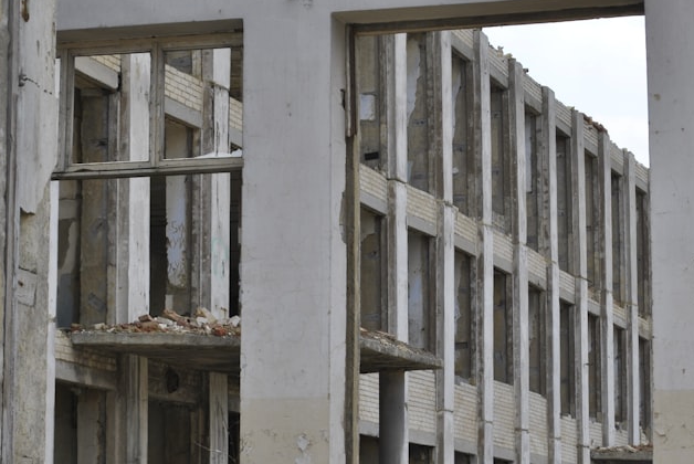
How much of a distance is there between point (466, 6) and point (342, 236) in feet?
5.23

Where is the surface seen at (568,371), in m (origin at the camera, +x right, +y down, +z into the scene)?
(4.43, 2.79, 30.99)

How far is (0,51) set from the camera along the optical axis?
15.8 feet

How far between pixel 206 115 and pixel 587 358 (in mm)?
14166

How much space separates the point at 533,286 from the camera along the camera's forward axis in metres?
28.9

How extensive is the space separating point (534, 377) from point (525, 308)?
1913mm

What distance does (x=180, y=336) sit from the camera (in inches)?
648

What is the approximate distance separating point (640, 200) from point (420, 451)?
14.9 meters

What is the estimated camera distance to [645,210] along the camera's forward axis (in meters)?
37.6

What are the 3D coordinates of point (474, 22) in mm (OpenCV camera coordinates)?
(795, -1303, 9729)

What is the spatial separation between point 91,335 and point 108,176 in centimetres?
675

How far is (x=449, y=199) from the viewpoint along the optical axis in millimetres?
24812

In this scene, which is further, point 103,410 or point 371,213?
point 371,213

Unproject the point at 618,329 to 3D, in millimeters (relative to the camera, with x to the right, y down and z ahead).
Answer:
(6038, 2176, 34531)

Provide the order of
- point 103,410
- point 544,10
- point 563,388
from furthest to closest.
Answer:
point 563,388 → point 103,410 → point 544,10

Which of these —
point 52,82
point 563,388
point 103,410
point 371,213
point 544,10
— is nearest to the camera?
point 52,82

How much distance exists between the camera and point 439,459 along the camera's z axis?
23907 millimetres

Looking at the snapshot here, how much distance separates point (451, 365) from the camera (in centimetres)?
2436

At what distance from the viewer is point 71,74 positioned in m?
10.5

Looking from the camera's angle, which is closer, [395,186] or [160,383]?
[160,383]

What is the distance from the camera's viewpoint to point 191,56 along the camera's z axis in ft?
64.2

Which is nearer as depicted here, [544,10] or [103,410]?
[544,10]

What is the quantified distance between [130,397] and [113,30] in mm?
8508
